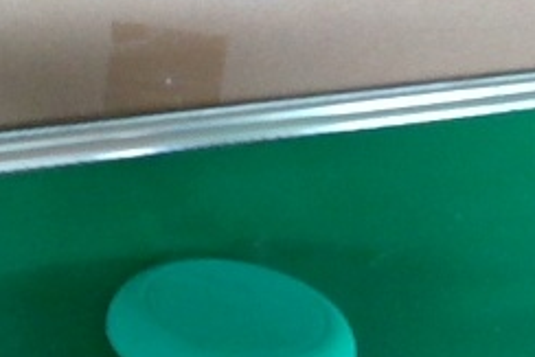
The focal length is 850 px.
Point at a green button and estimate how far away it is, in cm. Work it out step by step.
Pixel: (231, 336)
Opposite edges: (108, 336), (351, 336)
Apparent size = 351 - 108 = 243 px
Real size ≈ 3.9 cm
Depth = focal length · real size / apparent size = 850 · 3.9 / 243 = 13.6 cm
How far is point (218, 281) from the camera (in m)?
0.15
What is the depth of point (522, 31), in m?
0.22
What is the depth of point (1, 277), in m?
0.15
